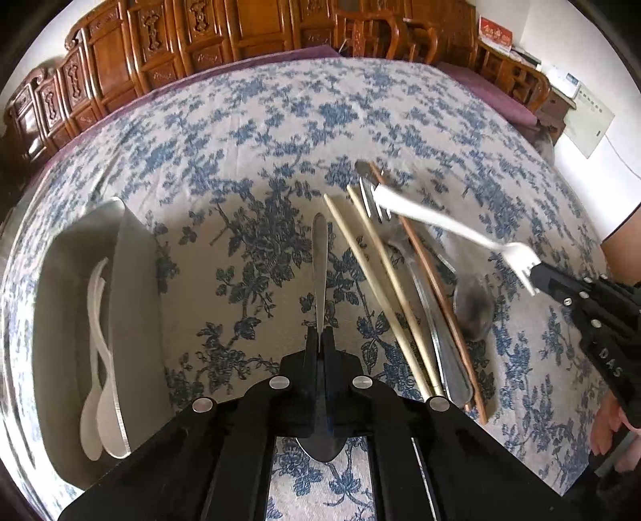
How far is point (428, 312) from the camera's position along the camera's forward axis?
5.82 inches

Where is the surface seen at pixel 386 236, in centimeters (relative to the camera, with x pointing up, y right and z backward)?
(2.7, 4.9, -17.8)

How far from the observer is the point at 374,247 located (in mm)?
175

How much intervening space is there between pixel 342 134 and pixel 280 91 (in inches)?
6.20

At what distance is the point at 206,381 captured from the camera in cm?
13.3

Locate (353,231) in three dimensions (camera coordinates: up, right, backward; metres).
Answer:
(0.031, 0.024, -0.181)

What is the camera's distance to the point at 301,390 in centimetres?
7.2

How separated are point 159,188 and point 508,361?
0.351m

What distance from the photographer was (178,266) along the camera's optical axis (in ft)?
0.551

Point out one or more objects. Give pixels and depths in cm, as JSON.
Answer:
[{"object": "metal fork", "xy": [401, 249], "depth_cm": 17.2}, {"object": "white tray", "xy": [132, 281], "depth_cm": 12.5}, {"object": "white fork", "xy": [441, 221], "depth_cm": 13.6}, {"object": "metal spoon", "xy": [319, 265], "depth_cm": 16.1}, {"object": "brown chopstick", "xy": [439, 292], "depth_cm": 14.3}]

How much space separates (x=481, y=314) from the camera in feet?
0.459

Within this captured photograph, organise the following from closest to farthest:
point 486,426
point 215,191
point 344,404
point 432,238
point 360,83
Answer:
point 344,404, point 486,426, point 432,238, point 215,191, point 360,83

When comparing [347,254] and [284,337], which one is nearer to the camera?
[284,337]

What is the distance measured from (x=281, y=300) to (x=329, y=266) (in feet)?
0.132

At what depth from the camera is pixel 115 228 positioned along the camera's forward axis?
0.151m

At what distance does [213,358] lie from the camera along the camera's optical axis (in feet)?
0.459

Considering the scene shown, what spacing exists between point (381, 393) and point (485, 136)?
1.247 ft

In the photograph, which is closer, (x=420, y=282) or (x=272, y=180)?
(x=420, y=282)
